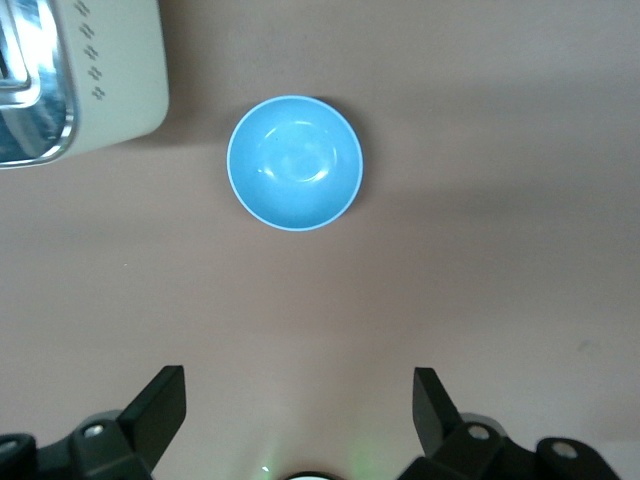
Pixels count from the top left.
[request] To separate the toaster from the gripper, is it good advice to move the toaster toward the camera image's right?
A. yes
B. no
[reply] B. no
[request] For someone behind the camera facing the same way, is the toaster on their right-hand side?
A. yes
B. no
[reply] B. no
